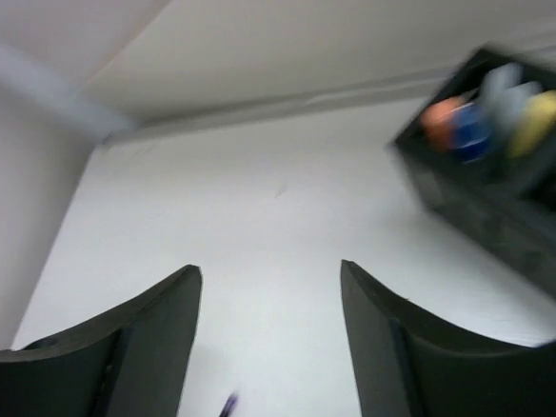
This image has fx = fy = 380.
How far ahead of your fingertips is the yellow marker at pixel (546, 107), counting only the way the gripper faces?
Roughly 5.3 in ahead of the tips.
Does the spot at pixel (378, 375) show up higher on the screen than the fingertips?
No.
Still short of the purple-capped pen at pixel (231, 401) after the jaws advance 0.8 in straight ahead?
yes
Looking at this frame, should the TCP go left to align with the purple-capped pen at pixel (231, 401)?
yes
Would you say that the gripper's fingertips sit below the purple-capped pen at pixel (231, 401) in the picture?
No.
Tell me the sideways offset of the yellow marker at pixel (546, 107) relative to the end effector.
About 7.1 in right, I think.
